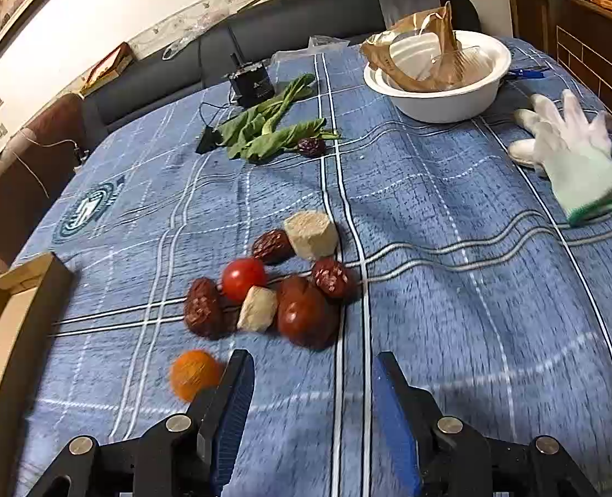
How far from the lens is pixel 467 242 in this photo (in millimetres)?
192

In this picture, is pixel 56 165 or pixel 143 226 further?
pixel 56 165

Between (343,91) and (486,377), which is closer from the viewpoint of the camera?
(486,377)

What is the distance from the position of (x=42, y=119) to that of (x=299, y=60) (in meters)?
1.62

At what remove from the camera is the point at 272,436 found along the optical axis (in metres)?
0.15

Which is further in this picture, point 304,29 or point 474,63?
point 304,29

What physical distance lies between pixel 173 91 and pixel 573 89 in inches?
55.87

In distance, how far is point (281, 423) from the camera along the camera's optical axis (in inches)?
6.05

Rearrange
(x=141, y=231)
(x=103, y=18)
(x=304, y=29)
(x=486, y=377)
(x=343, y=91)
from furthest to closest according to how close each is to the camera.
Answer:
(x=103, y=18) → (x=304, y=29) → (x=343, y=91) → (x=141, y=231) → (x=486, y=377)

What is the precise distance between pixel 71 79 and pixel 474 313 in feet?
7.33

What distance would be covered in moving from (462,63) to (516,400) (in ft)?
0.89

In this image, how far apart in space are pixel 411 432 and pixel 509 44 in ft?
1.80

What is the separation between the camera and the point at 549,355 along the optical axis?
0.13 m

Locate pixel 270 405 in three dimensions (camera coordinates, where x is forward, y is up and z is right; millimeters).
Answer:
(163, -82, -19)

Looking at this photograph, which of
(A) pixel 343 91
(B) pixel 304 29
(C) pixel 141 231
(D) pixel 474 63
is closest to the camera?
(D) pixel 474 63

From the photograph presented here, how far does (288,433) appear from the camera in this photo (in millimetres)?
149

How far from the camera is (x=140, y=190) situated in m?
0.40

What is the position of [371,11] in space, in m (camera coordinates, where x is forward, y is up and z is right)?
(0.989, 0.860, 0.228)

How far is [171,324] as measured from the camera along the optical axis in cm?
22.9

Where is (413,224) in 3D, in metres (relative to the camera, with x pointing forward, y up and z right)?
(0.219, 0.017, 0.072)

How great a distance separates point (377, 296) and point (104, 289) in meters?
0.26

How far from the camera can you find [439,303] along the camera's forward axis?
0.550 ft

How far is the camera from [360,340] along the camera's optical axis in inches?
6.82
